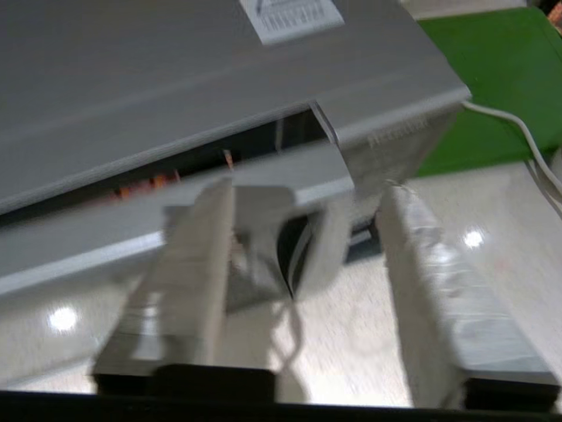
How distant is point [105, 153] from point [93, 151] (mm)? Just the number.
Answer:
8
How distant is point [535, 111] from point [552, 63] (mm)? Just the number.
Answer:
115
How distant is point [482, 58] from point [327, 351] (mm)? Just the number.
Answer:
521
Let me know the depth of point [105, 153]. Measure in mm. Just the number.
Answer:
210
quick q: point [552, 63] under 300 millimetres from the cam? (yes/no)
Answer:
No
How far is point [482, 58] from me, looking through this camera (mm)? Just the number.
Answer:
610
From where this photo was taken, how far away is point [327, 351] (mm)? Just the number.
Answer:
435
